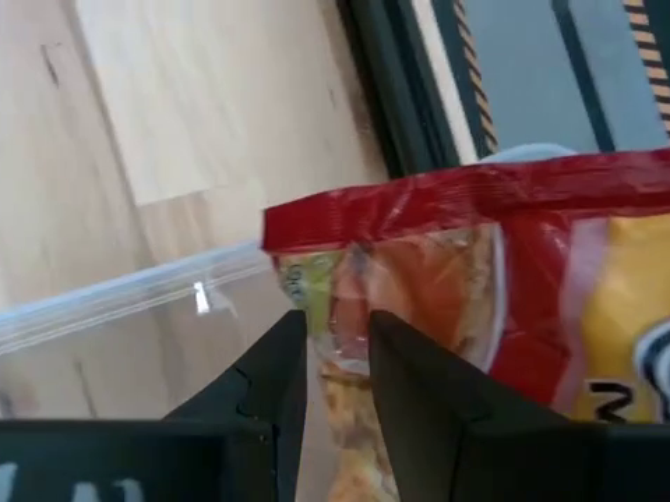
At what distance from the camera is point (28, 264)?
0.393 ft

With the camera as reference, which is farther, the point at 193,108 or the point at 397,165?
the point at 397,165

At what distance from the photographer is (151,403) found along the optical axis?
0.423 ft

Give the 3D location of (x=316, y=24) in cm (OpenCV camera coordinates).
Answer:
(-0.7, -8.2, 16.3)

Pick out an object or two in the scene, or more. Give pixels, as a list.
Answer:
- red-and-yellow held packet (627, 279)

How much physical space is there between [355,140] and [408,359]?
0.336ft

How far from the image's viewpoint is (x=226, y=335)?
0.140 m

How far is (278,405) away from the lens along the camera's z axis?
6.3 cm

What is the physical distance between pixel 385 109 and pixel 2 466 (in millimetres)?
158

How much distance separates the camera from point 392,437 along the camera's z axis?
9.0cm

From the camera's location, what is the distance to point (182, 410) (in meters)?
0.060

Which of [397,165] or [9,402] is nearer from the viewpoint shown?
[9,402]

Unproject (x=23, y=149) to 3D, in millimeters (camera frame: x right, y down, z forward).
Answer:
(-89, -29, 122)

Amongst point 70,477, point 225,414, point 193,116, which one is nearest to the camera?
point 70,477

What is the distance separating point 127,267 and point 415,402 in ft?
0.309

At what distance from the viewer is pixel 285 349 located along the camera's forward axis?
0.081 m

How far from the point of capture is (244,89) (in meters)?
0.150

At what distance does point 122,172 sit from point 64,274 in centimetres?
3.4
